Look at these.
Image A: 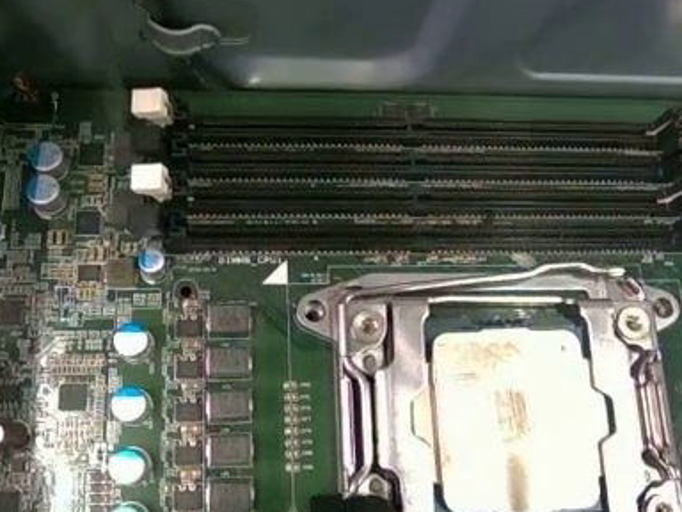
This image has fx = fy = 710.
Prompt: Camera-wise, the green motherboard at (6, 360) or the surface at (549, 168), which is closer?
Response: The green motherboard at (6, 360)

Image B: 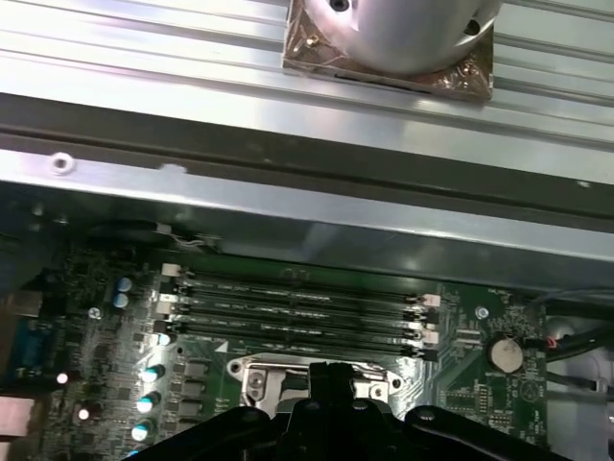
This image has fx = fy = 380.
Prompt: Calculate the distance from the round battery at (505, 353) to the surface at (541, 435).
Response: Around 5.4 cm

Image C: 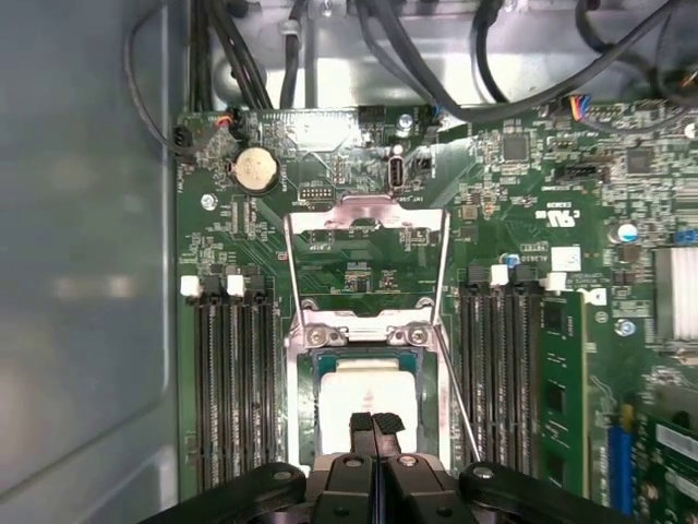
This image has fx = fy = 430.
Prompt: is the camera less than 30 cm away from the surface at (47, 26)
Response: Yep

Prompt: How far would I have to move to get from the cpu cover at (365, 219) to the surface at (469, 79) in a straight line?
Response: Around 9.3 cm

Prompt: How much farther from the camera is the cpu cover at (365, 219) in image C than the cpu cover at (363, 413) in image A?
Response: 3.1 cm

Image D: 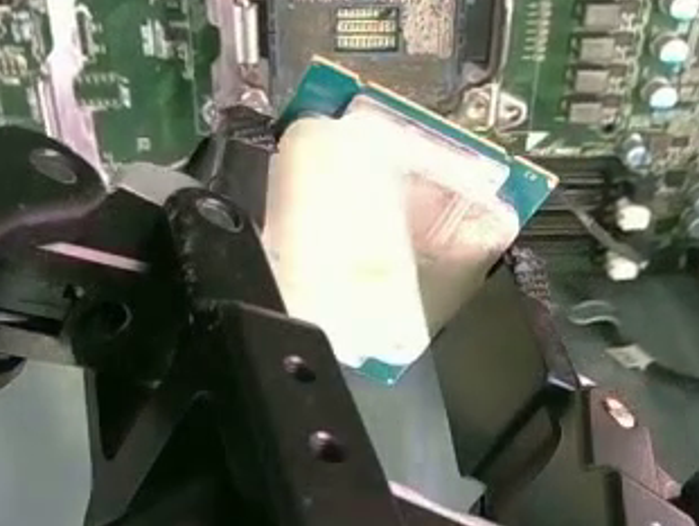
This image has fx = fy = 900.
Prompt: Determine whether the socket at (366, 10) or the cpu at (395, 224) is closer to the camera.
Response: The cpu

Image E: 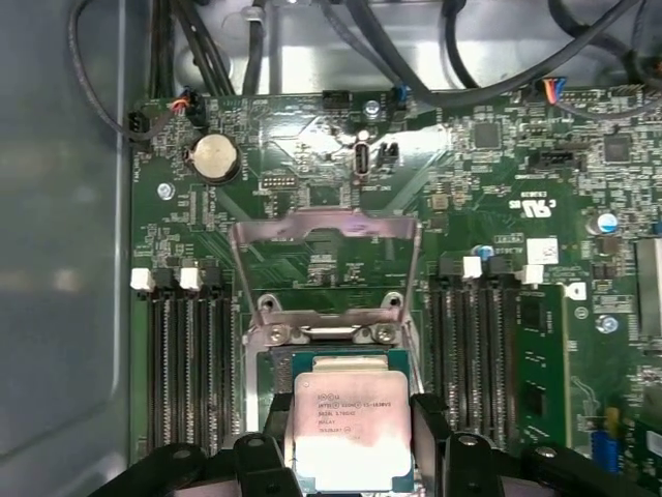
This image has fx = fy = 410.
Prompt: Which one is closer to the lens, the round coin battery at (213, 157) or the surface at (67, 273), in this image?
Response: The surface at (67, 273)

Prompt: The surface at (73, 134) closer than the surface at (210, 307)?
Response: Yep

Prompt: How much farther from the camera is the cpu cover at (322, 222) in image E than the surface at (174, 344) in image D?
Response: 8.4 cm

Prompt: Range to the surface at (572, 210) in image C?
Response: Around 20.3 cm

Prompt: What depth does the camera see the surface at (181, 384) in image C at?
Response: Around 20.4 cm

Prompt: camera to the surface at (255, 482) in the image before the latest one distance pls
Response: Around 7.4 cm

